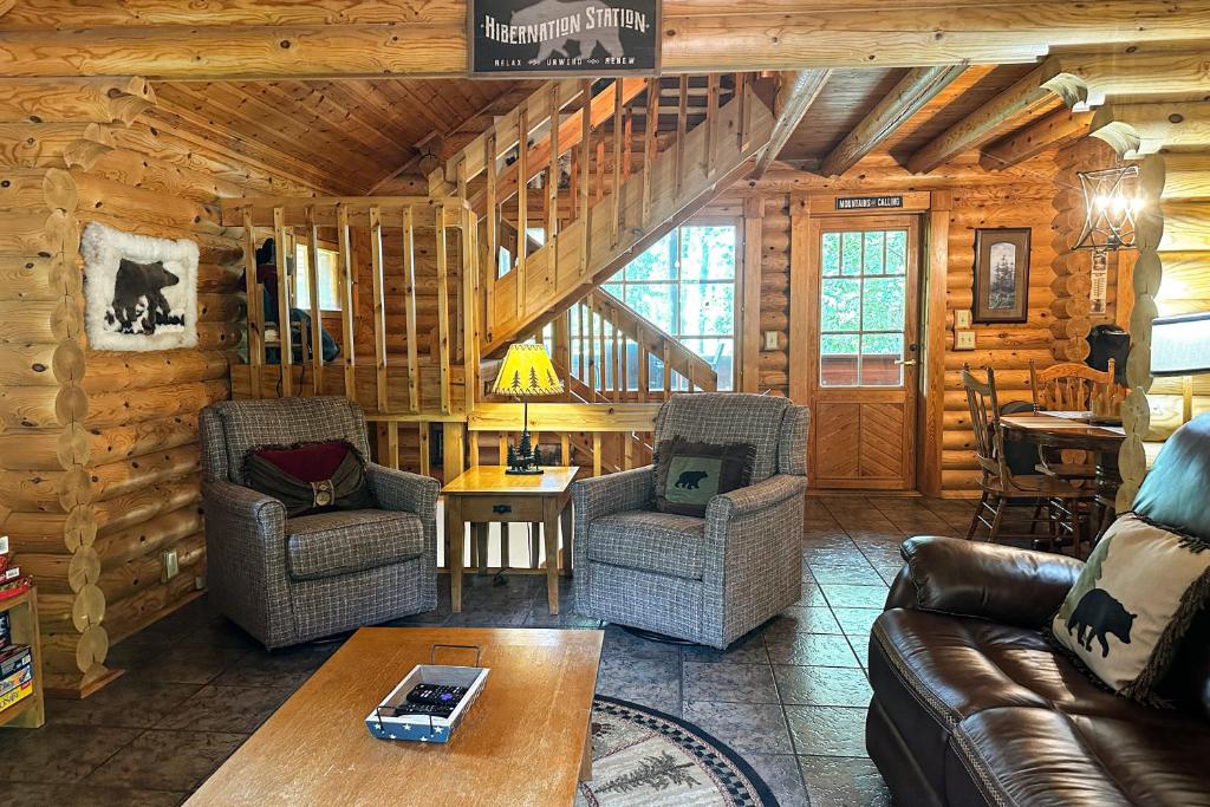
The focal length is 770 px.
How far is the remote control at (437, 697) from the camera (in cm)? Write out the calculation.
Edges: (408, 693), (463, 697)
True size parallel to the image plane ≈ 12.5 cm
Apparent size = √((463 − 408)² + (697 − 693)²) = 55 px
Distance from the camera = focal length × true size / apparent size = 770 × 12.5 / 55 = 175.0 cm
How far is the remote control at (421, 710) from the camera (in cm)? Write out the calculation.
Edges: (379, 710), (452, 711)
True size parallel to the image plane ≈ 16.2 cm
Apparent size = √((452 − 379)² + (711 − 710)²) = 73 px
Distance from the camera = focal length × true size / apparent size = 770 × 16.2 / 73 = 170.9 cm
